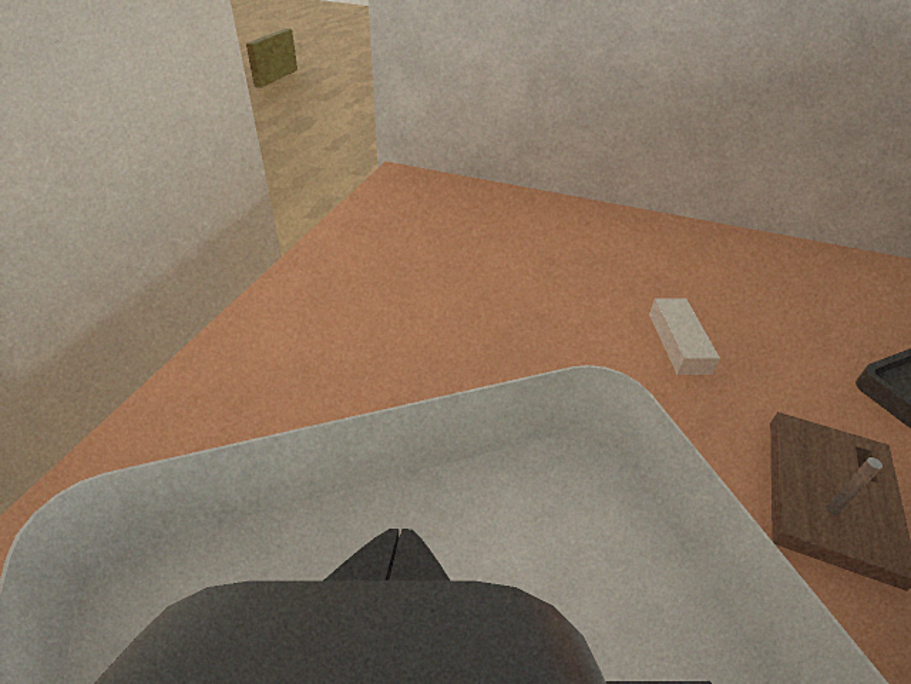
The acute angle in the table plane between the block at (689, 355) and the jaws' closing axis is 89°.
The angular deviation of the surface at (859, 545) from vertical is 90°.
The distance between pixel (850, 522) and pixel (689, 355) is 15.5 centimeters.
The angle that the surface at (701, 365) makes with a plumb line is 1°.
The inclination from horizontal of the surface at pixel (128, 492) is 90°.
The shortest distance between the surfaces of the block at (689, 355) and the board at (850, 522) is 5.7 centimeters.
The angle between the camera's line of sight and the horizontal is 41°.
